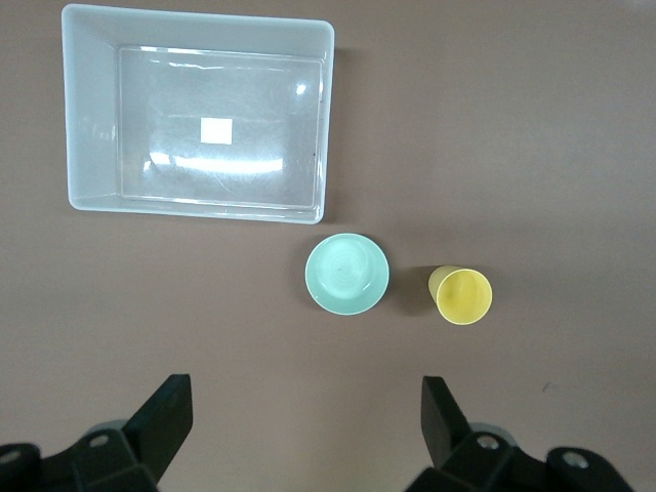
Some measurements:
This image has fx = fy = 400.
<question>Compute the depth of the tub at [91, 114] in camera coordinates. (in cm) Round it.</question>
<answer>52 cm.</answer>
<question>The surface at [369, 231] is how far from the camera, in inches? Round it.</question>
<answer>24 in.</answer>
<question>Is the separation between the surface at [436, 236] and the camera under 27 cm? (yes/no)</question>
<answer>No.</answer>
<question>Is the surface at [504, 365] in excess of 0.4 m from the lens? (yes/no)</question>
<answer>Yes.</answer>
